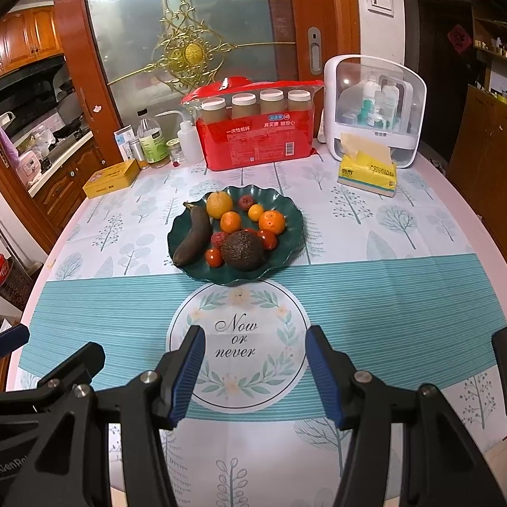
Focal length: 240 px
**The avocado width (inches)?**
2.5 in.

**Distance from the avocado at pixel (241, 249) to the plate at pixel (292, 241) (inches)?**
3.7 in.

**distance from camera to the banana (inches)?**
15.3 in.

